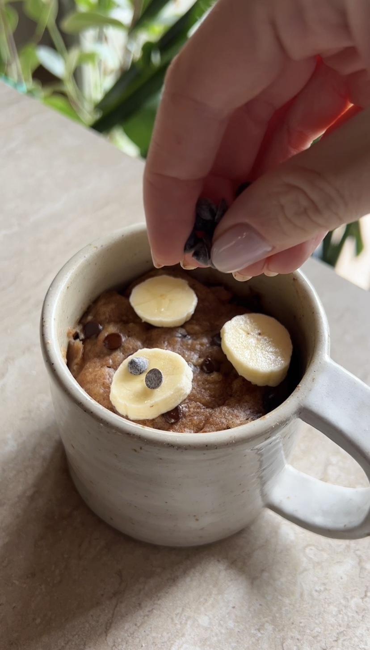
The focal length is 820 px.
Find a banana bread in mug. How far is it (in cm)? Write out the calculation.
Location: (176, 355)
Endpoints: (71, 333), (298, 380)
Size in pixels = √((298 - 71)² + (380 - 333)²) = 232 px
True size ≈ 8.3 cm
Distance = focal length × true size / size in pixels = 820 × 8.3 / 232 = 29.3 cm
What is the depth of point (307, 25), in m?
0.25
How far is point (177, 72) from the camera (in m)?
0.27
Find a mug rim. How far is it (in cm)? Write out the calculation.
Location: (145, 431)
Endpoints: (40, 329), (301, 408)
Size in pixels = √((301 - 40)² + (408 - 329)²) = 273 px
True size ≈ 8.3 cm
Distance = focal length × true size / size in pixels = 820 × 8.3 / 273 = 24.9 cm
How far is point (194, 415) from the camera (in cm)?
28.0
